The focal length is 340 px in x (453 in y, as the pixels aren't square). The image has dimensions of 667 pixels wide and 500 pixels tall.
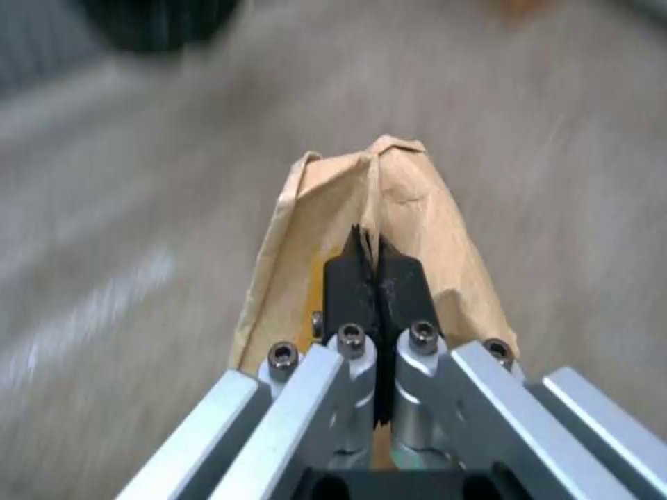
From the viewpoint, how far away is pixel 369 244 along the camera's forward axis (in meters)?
0.127
